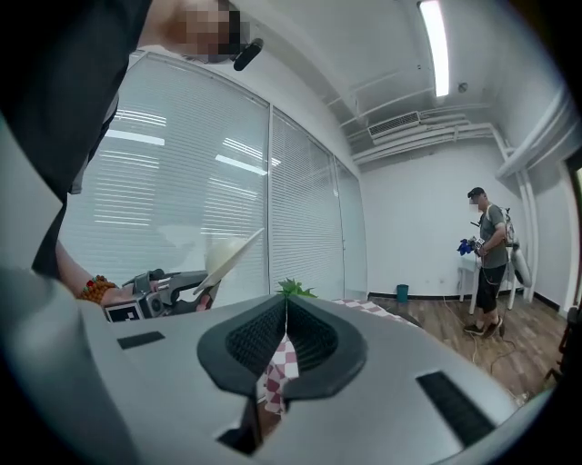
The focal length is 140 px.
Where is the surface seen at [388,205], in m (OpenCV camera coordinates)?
(1.754, -0.456, 2.154)

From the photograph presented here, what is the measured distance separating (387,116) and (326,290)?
2954 mm

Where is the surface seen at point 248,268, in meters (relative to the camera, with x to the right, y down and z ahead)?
(-0.232, 0.204, 0.716)

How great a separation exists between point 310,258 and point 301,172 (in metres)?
0.760

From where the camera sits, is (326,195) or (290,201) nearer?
(290,201)

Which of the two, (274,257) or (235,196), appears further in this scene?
(274,257)

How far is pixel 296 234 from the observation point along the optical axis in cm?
102.6

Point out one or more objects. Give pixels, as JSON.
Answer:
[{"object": "person", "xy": [491, 254]}, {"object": "tilted plate", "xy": [227, 256]}]

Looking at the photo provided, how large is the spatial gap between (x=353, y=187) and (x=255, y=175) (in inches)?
73.11

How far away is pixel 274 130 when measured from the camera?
977 mm

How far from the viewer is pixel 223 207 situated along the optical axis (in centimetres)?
64.7

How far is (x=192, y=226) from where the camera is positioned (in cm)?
53.6

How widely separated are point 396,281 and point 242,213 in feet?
8.693

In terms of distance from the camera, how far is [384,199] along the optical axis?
2.207 metres

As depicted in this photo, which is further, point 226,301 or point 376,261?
point 376,261

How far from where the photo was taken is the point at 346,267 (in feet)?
5.205

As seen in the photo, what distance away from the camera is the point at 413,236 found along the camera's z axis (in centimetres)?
187.2

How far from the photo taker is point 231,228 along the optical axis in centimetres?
67.0
